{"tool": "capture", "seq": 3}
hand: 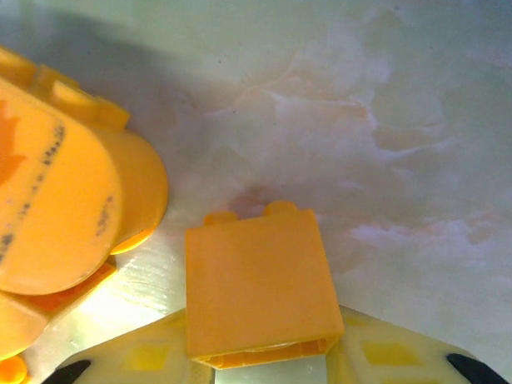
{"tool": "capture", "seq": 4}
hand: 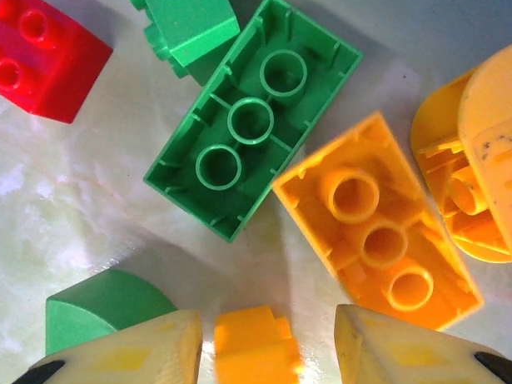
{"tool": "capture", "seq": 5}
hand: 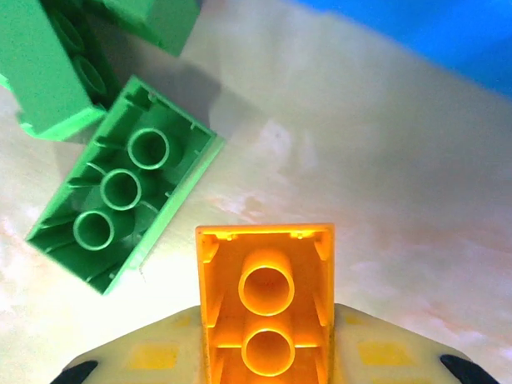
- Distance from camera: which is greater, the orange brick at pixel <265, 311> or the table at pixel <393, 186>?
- the table
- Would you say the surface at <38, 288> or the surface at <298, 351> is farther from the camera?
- the surface at <38, 288>
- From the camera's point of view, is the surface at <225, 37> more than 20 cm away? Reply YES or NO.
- NO
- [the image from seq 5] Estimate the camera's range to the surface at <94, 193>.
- 11.5 cm
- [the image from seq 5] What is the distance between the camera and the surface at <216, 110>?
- 12.1 cm
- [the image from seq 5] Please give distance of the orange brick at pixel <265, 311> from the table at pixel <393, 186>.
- 7.2 cm
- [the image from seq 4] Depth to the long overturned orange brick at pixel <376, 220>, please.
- 8.9 cm
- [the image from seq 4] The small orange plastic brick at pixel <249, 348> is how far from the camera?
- 9.4 cm
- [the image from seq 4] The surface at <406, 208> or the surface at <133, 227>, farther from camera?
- the surface at <133, 227>
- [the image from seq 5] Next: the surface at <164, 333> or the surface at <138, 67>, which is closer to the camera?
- the surface at <164, 333>
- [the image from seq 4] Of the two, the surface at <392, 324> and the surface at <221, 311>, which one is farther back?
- the surface at <221, 311>
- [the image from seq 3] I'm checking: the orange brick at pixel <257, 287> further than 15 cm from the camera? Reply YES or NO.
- NO
